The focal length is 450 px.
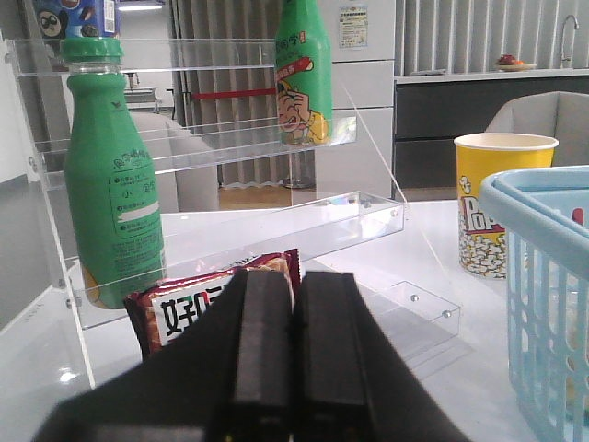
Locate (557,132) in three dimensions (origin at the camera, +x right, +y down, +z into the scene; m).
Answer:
(0.913, -0.239, 1.587)

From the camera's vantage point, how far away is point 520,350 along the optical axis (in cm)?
35.8

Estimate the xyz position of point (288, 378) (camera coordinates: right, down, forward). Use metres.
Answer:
(-0.001, 0.031, 0.078)

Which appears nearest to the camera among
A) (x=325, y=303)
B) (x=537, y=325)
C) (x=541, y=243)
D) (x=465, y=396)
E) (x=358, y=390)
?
(x=358, y=390)

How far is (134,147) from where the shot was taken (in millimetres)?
346

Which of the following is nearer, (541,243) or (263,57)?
(541,243)

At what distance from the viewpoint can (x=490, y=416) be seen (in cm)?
37.1

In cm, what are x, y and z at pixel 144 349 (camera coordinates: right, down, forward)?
(-10.8, 10.7, 32.5)

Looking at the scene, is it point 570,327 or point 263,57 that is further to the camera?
point 263,57

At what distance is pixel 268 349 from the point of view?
8.4 centimetres

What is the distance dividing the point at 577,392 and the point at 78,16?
49.6 centimetres

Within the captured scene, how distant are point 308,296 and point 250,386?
0.029m

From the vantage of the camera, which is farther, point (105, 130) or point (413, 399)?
point (105, 130)

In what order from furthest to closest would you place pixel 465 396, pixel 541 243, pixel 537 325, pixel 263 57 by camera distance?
pixel 263 57, pixel 465 396, pixel 537 325, pixel 541 243

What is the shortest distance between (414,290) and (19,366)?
45.8 centimetres

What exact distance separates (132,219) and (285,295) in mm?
271

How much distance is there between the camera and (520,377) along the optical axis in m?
0.365

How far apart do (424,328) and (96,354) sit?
0.356 m

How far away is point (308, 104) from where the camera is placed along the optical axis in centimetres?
50.8

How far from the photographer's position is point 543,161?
0.543m

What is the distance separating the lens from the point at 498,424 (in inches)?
14.28

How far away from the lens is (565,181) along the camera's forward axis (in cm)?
37.7
